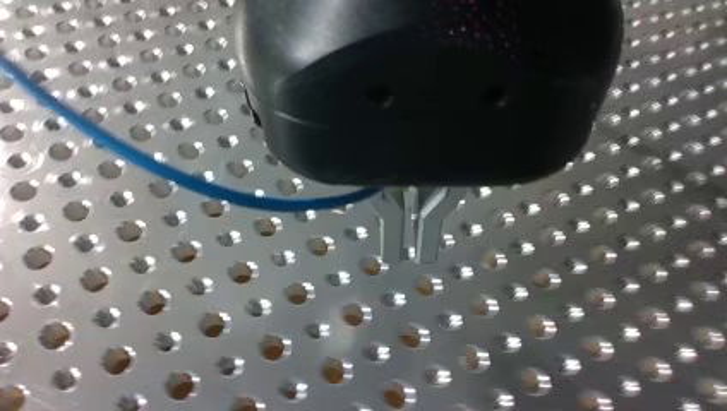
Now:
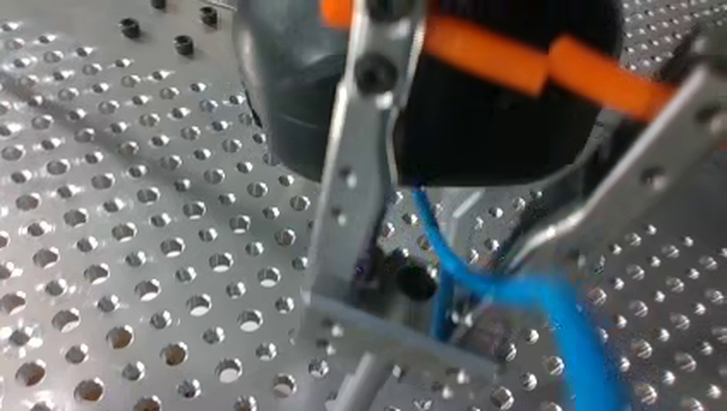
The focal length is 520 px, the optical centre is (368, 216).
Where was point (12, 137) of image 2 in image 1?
out of view
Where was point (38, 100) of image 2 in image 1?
out of view
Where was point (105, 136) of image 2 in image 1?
out of view
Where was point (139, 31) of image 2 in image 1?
out of view
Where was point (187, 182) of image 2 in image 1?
out of view
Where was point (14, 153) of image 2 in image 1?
out of view
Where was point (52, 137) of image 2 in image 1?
out of view
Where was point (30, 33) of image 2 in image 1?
out of view
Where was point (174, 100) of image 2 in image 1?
out of view
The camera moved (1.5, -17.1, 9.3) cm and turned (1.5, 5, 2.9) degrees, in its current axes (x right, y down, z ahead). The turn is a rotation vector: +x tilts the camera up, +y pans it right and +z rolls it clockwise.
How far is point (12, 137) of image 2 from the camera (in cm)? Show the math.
In image 1: out of view, so can't triangulate
Depth ≈ 22.6 cm
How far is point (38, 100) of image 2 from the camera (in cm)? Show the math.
In image 1: out of view, so can't triangulate
Depth ≈ 24.3 cm
